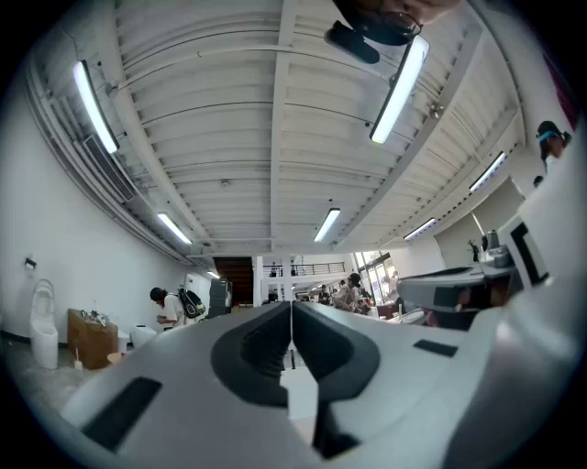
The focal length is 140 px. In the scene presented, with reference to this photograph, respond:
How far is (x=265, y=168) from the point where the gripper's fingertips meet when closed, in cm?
191.1

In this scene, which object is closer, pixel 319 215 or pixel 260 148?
pixel 260 148

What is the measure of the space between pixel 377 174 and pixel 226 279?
167.38 inches

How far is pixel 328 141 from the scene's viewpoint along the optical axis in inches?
57.65

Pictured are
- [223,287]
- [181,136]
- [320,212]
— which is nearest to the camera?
[181,136]

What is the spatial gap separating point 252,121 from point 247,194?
3.711 ft

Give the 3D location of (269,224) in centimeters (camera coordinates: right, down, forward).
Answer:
(-48.1, -20.1, 297.5)

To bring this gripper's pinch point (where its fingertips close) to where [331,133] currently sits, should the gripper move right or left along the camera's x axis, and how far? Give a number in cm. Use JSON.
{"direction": "right", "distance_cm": 46.0}

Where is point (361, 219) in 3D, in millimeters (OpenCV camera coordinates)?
(1476, -309, 2708)

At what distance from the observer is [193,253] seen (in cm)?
356.2

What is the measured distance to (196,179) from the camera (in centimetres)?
172.4

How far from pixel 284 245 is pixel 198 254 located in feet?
8.312

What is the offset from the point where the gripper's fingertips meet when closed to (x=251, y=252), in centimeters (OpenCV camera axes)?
(-112.1, 46.3, 368.7)

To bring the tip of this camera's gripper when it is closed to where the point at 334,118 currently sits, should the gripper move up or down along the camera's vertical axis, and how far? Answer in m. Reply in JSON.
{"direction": "up", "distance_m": 1.320}

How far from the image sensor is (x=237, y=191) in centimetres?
205.2

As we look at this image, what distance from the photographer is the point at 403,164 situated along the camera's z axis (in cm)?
159.5

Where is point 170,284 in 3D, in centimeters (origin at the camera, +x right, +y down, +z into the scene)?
(-351.9, 146.9, 313.1)

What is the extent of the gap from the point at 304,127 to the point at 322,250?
3437 millimetres

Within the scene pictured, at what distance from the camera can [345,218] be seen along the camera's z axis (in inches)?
117.37

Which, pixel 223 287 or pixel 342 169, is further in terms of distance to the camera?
pixel 223 287

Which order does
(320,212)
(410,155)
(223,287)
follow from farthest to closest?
(223,287) > (320,212) > (410,155)

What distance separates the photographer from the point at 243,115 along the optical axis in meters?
1.124

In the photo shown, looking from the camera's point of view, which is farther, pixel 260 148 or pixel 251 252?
pixel 251 252

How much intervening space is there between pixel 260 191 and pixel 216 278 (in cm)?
288.4

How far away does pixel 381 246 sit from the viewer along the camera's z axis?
434.0 cm

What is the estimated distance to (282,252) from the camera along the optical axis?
397.5 centimetres

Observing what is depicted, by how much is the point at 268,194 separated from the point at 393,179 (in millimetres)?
2042
